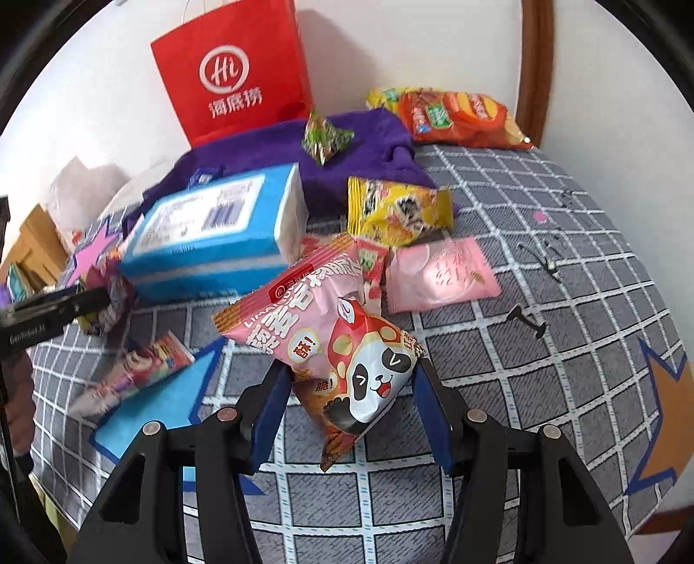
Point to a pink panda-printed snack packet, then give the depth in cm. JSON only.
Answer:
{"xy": [338, 347], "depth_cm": 10.0}

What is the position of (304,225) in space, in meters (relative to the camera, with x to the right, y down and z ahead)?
(-0.039, -0.058, 0.213)

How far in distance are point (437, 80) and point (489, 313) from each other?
0.51 m

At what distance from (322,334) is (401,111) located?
355 millimetres

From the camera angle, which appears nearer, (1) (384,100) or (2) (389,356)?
(2) (389,356)

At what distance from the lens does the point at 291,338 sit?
10.1cm

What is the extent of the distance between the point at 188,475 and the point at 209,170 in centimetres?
35.0

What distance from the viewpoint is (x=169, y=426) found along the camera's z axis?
0.13 meters

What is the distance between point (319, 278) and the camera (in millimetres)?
105

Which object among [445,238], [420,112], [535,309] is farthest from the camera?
[420,112]

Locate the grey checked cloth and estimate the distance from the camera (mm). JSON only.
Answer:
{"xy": [542, 347], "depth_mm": 138}

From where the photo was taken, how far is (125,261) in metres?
0.16

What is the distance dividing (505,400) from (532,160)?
353 millimetres

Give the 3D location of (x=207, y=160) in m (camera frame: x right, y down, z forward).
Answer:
(-0.231, -0.215, 0.341)

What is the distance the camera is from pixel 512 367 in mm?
135

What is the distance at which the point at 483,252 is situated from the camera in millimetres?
190

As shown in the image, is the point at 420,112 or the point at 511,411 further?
the point at 420,112

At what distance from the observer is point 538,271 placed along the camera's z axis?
174 mm

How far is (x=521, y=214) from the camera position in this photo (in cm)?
21.4
